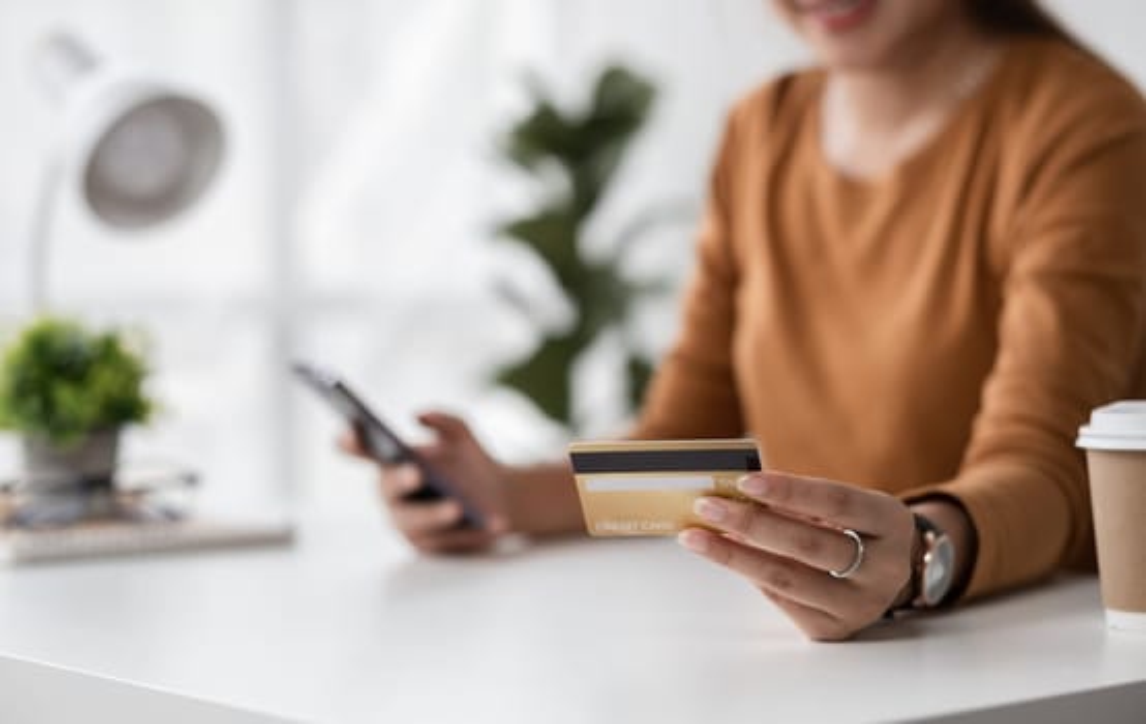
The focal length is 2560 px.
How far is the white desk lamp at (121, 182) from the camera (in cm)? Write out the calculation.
Edge pixels: (46, 34), (46, 310)
Physical size ≈ 22.2 cm
Apparent size = 310 − 34 = 276 px
Distance = focal length × physical size ÷ apparent size = 2560 × 22.2 ÷ 276 = 205.9 cm
